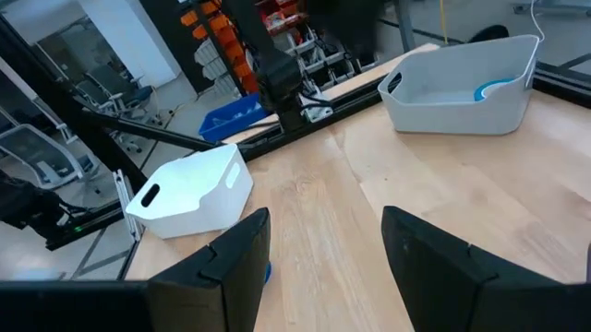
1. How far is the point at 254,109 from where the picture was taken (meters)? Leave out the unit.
2.34
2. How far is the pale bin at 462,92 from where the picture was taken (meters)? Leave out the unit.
0.51
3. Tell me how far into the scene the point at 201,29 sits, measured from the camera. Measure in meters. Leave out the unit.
2.34
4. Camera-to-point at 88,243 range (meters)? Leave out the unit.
2.51
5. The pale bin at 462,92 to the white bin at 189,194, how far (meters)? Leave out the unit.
0.53
